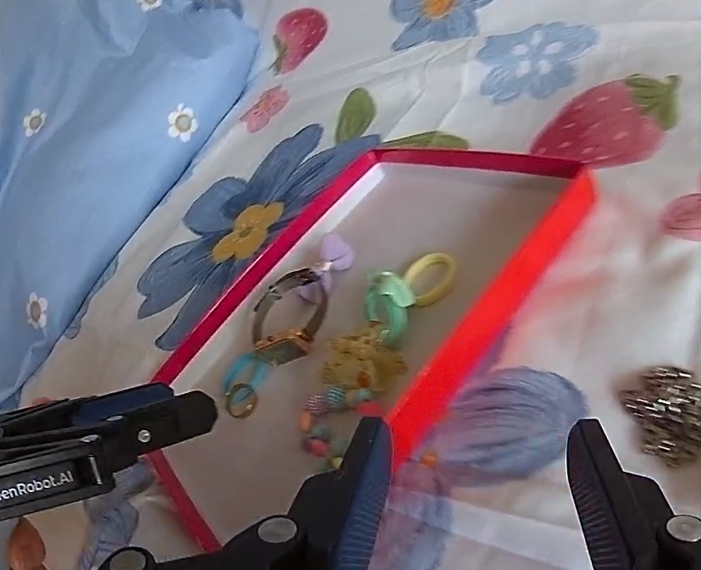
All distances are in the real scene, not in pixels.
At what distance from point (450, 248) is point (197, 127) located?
51.0 centimetres

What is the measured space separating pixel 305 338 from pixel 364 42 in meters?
0.421

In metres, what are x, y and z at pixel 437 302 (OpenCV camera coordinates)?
(0.050, 0.010, 0.297)

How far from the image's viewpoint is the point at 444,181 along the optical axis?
0.383m

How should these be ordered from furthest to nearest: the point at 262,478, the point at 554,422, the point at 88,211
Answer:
the point at 88,211
the point at 262,478
the point at 554,422

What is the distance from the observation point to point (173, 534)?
256 millimetres

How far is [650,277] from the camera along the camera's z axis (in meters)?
0.223

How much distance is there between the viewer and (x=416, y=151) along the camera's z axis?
39.0 cm

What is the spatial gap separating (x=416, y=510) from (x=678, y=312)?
0.483 feet

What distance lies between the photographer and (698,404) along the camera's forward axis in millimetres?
166

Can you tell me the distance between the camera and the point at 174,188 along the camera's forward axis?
0.679 m

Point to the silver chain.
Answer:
[684,406]

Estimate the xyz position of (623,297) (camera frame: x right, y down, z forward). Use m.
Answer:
(0.130, 0.006, 0.225)

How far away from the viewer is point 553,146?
1.135 feet

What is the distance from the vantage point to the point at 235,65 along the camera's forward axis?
0.723 m

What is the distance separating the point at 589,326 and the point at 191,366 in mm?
286

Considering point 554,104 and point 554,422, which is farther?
point 554,104

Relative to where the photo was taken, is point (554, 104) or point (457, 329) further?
point (554, 104)
